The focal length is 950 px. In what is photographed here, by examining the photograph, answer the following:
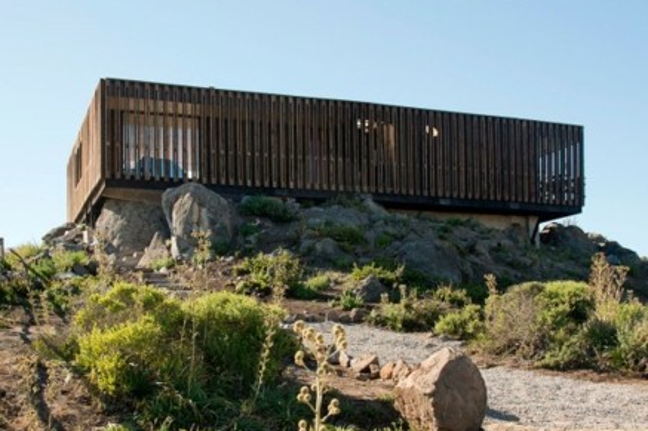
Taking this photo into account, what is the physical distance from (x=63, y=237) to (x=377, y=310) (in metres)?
10.4

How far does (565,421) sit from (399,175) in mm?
15153

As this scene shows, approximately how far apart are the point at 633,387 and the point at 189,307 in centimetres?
506

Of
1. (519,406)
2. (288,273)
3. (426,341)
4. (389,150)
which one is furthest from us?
(389,150)

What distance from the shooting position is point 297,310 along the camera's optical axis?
14.2 meters

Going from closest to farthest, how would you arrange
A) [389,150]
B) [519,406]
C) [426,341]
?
[519,406], [426,341], [389,150]

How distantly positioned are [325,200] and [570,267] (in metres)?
5.76

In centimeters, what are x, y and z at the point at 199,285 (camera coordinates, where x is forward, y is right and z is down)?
(1019, -134, 75)

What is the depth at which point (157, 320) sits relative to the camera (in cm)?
808

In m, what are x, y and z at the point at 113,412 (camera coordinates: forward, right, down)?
(7.25, -1.63, 1.52)

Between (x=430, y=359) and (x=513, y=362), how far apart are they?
402 centimetres

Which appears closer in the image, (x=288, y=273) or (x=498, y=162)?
(x=288, y=273)

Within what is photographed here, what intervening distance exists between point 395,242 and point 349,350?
790 centimetres

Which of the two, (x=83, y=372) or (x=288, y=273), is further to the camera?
(x=288, y=273)

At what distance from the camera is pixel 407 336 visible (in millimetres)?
12841

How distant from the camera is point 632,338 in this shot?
11388mm

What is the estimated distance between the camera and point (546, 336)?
11.8 meters

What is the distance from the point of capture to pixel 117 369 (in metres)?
7.37

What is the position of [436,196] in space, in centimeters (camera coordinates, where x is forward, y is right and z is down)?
(2359, 280, -48)

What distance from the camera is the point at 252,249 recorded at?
18.1 meters

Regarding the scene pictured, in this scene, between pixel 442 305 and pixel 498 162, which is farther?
pixel 498 162

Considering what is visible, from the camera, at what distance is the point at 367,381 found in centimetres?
947

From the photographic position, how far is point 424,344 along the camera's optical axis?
12.3 meters
